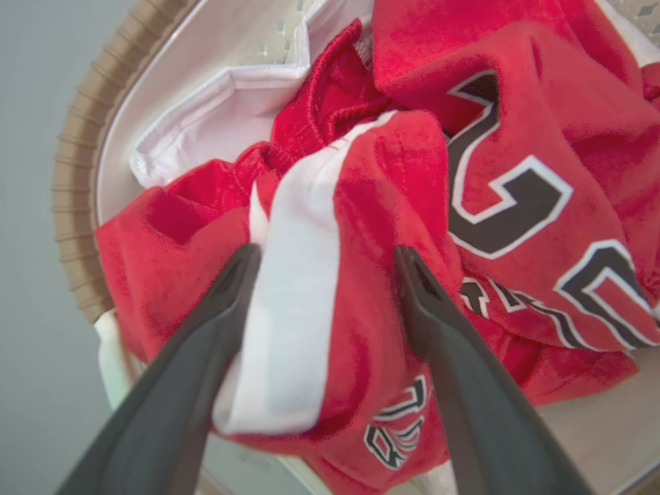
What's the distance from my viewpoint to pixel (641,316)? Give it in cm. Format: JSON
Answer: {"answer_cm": 11.7}
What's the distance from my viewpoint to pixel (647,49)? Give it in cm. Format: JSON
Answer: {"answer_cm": 17.7}
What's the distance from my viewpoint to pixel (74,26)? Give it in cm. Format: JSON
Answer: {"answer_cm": 24.7}
